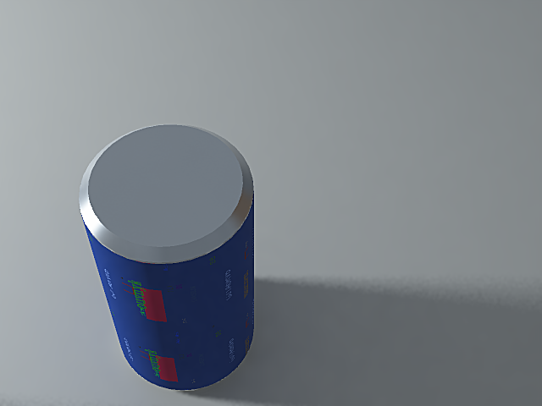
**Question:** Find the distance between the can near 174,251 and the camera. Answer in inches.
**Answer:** Looks like 11.3 in.

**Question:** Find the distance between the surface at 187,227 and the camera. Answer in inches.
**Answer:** Looks like 11.4 in.

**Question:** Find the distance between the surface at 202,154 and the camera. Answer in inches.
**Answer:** Looks like 12.2 in.

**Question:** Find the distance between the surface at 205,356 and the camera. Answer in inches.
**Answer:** Looks like 13.9 in.

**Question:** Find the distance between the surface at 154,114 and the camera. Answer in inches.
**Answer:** Looks like 19.2 in.

